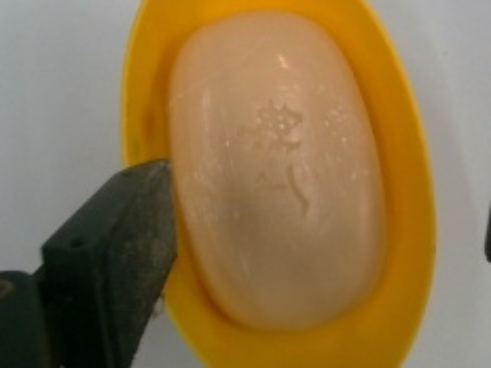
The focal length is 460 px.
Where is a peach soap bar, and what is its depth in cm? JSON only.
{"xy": [282, 187], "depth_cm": 11.8}
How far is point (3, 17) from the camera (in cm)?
17.2
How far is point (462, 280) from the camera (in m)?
0.169
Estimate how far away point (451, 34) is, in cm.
18.4
